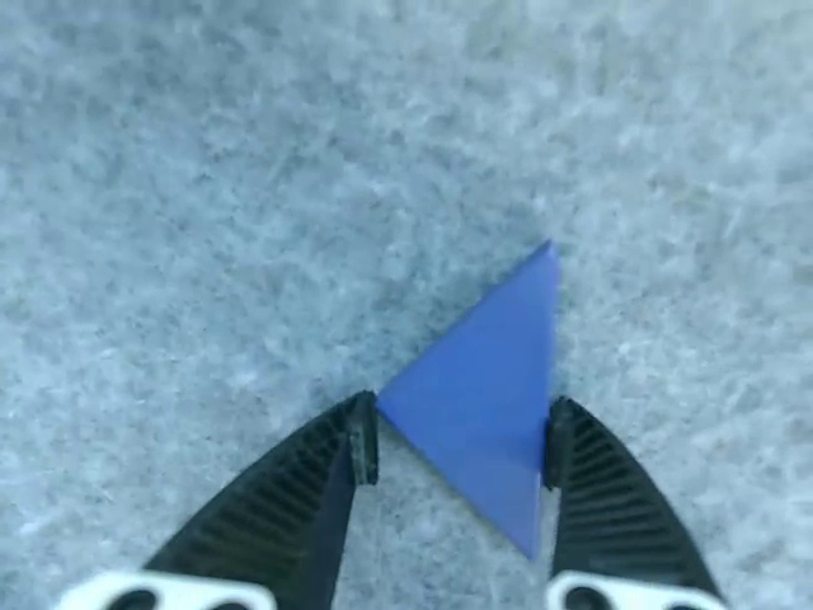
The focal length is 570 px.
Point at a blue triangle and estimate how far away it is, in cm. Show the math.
Location: (470, 403)
Endpoints: (384, 387), (549, 401)
Span in pixels = sqrt((549 - 384)^2 + (401 - 387)^2) = 166 px
True span: about 3.3 cm
Depth = focal length * true span / span in pixels = 570 * 3.3 / 166 = 11.3 cm
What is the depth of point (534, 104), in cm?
10.5
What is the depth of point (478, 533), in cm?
12.8
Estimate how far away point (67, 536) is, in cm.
13.9
